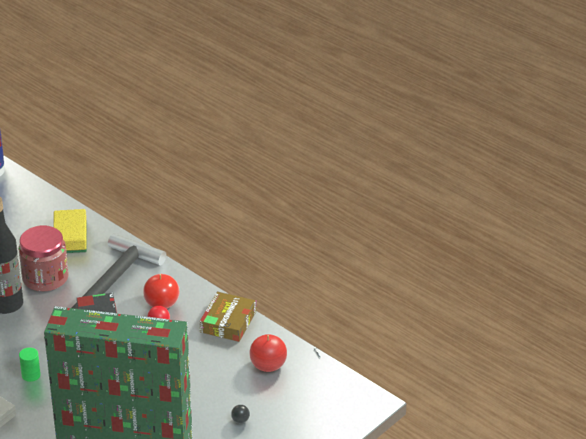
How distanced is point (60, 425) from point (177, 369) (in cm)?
24.9

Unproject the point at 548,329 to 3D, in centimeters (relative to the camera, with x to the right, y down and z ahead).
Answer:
(60.2, 26.0, 409.1)

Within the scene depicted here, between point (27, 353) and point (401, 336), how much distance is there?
1354 mm

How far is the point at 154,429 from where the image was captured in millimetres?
2713

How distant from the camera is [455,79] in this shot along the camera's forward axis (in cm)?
491.1

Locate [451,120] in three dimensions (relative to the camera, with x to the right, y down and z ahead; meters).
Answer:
(0.435, -0.272, 4.754)

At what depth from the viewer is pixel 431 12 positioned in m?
5.19

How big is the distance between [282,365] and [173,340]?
0.38m

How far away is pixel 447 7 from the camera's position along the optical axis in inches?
205.13

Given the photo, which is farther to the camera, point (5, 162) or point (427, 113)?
point (427, 113)

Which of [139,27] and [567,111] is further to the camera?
[139,27]

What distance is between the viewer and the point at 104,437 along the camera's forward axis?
2.74 m

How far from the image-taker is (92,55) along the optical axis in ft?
16.39

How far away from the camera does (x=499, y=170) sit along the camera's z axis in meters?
4.58

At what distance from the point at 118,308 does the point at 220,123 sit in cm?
171.9

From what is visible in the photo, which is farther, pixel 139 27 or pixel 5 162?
pixel 139 27

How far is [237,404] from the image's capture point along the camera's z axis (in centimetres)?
284.9

